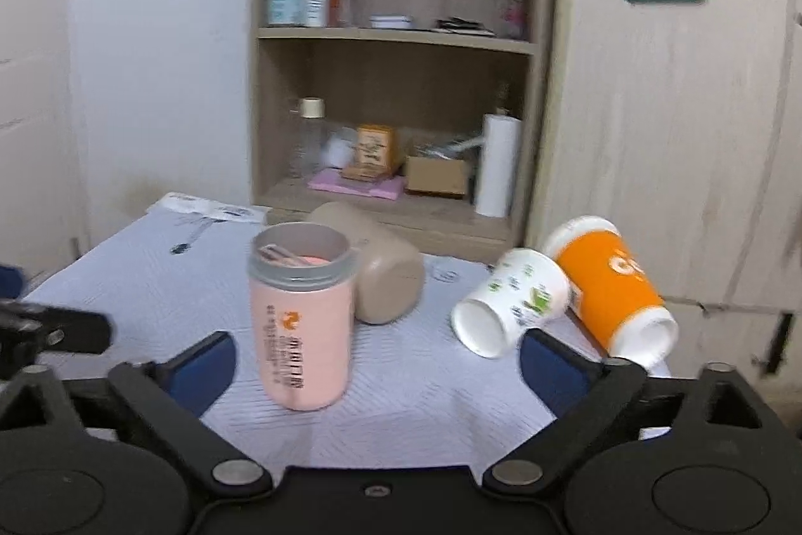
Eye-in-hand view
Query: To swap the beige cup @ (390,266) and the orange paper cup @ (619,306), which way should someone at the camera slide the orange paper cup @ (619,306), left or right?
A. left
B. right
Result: A.
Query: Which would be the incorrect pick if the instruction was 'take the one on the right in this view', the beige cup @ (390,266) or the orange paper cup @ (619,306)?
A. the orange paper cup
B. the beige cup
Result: B.
